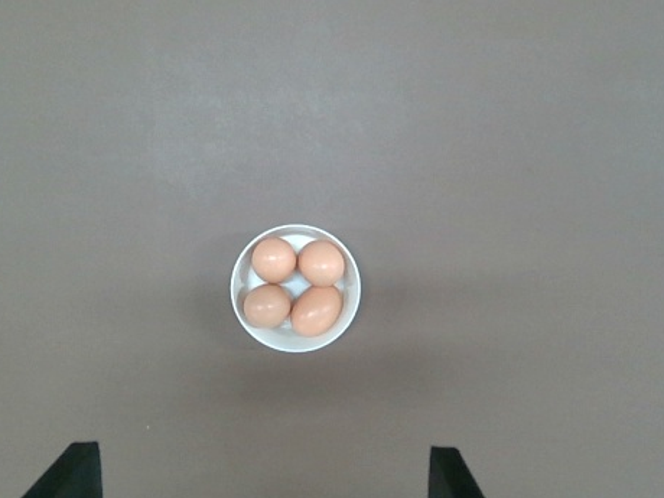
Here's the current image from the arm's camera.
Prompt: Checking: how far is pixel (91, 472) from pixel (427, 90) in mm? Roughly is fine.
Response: 484 millimetres

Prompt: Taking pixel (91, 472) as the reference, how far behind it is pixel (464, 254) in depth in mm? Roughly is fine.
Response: 426 millimetres

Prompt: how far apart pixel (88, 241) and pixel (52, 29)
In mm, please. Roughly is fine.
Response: 204 millimetres

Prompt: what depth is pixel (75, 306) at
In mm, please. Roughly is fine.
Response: 546 millimetres

